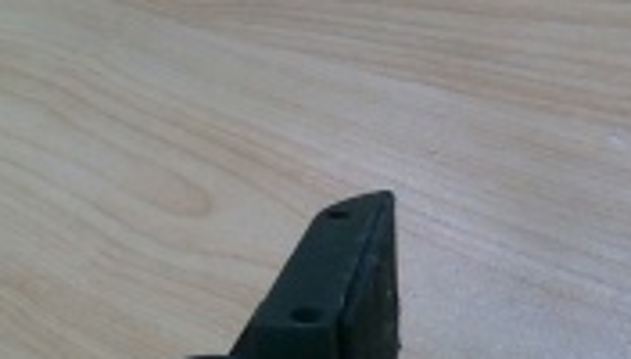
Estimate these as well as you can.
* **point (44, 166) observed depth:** 20.3 centimetres
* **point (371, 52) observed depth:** 19.1 centimetres
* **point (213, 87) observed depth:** 20.2 centimetres
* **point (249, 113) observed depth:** 19.2 centimetres
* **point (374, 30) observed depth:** 19.6 centimetres
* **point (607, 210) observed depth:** 13.9 centimetres
